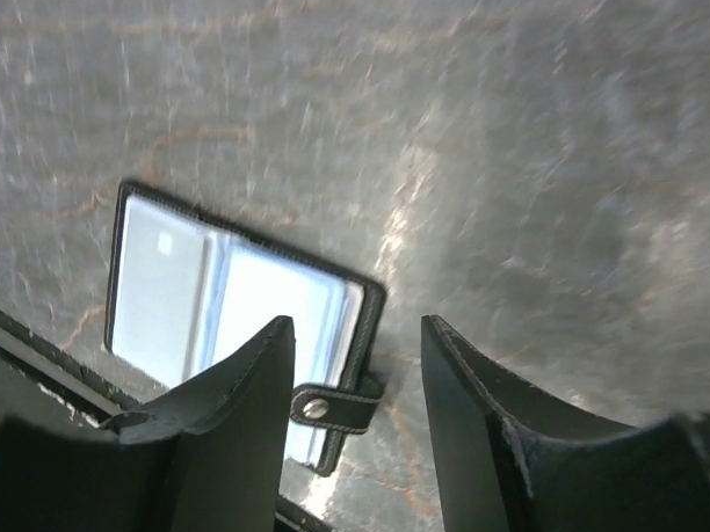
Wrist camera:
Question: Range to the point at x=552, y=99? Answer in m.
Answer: approx. 0.171 m

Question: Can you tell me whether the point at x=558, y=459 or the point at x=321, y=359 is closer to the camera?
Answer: the point at x=558, y=459

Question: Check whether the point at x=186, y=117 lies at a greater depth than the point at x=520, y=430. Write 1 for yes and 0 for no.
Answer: 1

